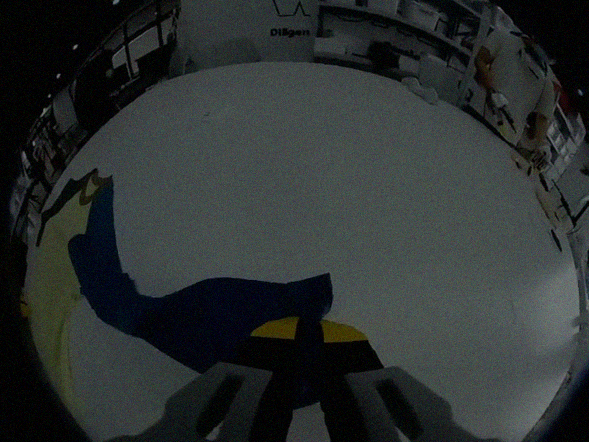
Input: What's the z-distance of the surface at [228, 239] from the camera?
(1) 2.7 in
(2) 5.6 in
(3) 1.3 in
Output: (2) 5.6 in
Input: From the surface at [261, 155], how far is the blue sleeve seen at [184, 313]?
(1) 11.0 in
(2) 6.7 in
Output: (2) 6.7 in
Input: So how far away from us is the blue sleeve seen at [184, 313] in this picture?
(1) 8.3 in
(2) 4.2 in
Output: (2) 4.2 in
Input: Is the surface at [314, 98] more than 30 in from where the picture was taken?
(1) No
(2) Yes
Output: (1) No
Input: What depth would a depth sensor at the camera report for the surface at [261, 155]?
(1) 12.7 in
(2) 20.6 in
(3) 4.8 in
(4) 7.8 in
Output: (4) 7.8 in
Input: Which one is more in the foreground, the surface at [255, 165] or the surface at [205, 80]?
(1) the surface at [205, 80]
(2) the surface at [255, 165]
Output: (2) the surface at [255, 165]
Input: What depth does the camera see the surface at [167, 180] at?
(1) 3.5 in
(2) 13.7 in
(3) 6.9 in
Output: (3) 6.9 in
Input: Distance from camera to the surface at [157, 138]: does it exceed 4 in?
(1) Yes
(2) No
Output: (1) Yes
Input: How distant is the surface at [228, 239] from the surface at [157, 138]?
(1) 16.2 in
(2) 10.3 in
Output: (2) 10.3 in
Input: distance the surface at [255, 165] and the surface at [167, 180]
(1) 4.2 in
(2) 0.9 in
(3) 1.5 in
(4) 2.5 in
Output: (1) 4.2 in
